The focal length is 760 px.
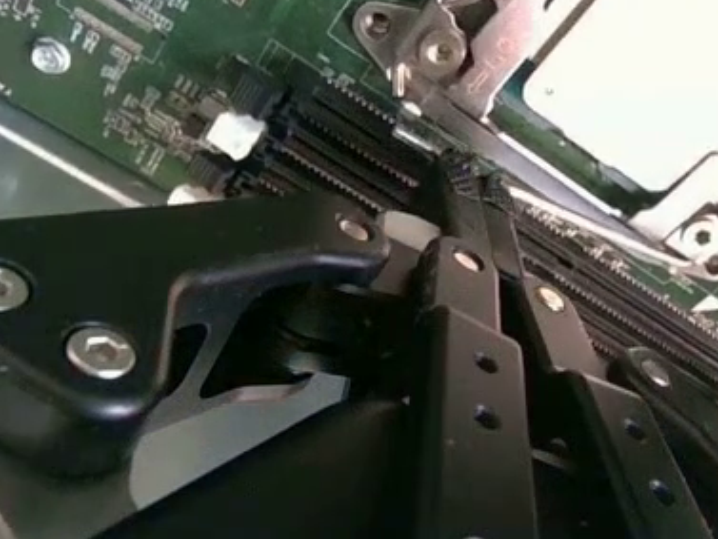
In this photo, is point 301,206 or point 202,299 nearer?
point 202,299

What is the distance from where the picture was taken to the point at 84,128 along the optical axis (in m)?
0.171

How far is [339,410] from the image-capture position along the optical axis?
8.6cm

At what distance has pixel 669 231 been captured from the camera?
0.517ft

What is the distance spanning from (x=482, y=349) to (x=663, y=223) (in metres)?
0.082

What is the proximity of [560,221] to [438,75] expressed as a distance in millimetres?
45

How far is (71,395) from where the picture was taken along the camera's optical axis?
0.067 metres

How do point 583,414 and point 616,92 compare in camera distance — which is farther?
point 616,92

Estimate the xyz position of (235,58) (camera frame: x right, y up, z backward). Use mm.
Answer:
(-25, 43, -155)

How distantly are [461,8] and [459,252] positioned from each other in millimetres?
48

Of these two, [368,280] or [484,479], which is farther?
[368,280]

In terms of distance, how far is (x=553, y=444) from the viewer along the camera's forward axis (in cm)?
9.6

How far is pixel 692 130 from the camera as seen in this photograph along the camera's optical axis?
0.142 metres

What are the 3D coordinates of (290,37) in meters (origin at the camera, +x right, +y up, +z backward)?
(-0.014, 0.046, -0.151)

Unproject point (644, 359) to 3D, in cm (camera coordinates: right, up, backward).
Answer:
(4.6, -1.4, -11.8)

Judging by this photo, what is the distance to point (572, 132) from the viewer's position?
5.72 inches

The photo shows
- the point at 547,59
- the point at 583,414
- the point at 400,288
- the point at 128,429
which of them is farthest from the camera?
the point at 547,59

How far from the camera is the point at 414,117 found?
15.4cm

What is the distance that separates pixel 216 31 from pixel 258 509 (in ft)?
0.362

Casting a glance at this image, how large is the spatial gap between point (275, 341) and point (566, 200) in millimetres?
83

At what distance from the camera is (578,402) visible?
3.74 inches

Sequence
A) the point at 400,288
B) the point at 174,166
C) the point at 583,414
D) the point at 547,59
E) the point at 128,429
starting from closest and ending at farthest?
the point at 128,429 → the point at 583,414 → the point at 400,288 → the point at 547,59 → the point at 174,166

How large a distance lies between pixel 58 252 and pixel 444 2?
8.7 cm
